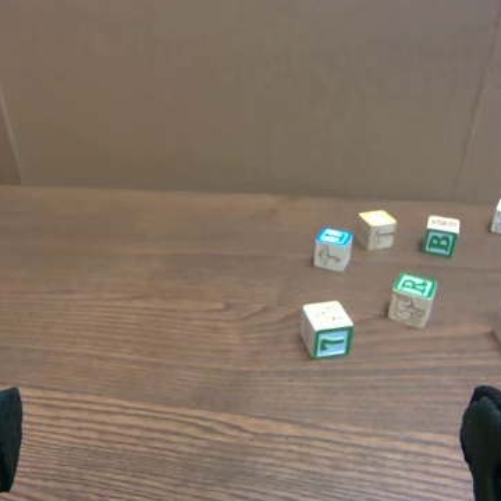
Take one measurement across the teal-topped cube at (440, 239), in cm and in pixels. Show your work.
True size ≈ 4.0 cm
Endpoints: (437, 255), (445, 217)
Apparent size = √((445 − 437)² + (255 − 217)²) = 39 px
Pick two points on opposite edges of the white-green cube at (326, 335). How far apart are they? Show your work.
True size ≈ 4.1 cm
Endpoints: (324, 303), (329, 357)
Apparent size = √((329 − 324)² + (357 − 303)²) = 54 px
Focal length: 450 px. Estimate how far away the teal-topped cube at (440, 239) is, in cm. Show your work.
Depth = focal length × true size ÷ apparent size = 450 × 4.0 ÷ 39 = 46.2 cm
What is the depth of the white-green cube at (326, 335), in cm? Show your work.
Depth = focal length × true size ÷ apparent size = 450 × 4.1 ÷ 54 = 34.2 cm
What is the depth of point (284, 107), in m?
0.590
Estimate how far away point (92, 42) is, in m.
0.615
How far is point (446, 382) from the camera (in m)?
0.321
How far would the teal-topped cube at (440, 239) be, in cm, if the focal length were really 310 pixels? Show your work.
Depth = focal length × true size ÷ apparent size = 310 × 4.0 ÷ 39 = 31.8 cm
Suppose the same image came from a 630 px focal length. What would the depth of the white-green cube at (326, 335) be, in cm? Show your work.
Depth = focal length × true size ÷ apparent size = 630 × 4.1 ÷ 54 = 47.8 cm
